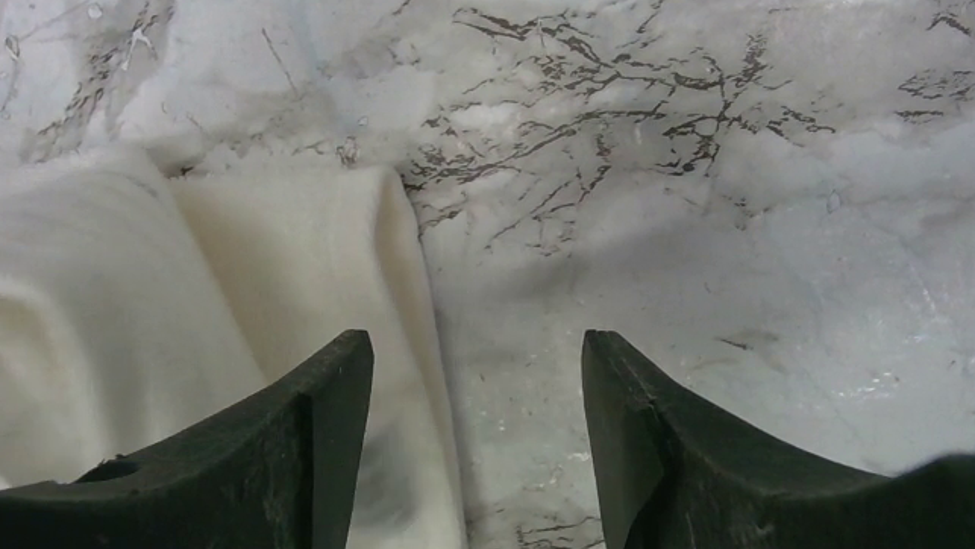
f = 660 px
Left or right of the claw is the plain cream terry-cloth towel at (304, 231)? left
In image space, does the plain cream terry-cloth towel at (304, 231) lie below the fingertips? no
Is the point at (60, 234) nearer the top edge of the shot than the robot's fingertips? yes
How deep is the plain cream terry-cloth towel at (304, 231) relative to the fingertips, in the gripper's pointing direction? about 5.7 cm
